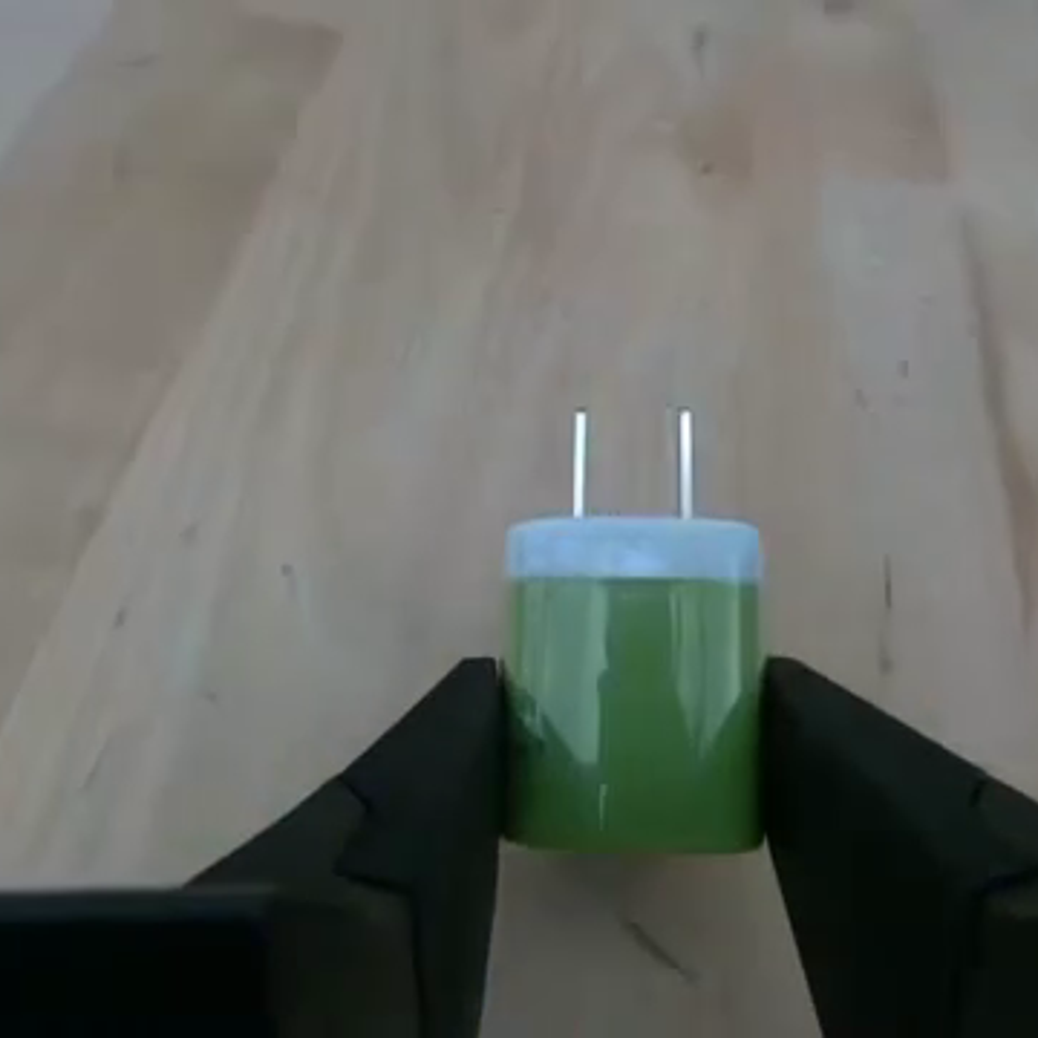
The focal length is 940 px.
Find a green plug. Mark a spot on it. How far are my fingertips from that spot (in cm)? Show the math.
Where the fingertips would meet: pixel (621, 692), depth: about 11.0 cm
Green plug: pixel (635, 679), depth: about 9.0 cm
Ahead = object depth - fingertip depth = 9.0 - 11.0 = -2.0 cm
Right of the fingertips: about 0.0 cm
Down from the fingertips: about -0.5 cm
Distance = sqrt(ahead^2 + right^2 + down^2) = sqrt((-2.0)^2 + 0.0^2 + (-0.5)^2) = 2.1 cm
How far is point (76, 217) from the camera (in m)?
0.140
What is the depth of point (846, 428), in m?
0.139
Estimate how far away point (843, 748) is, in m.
0.081
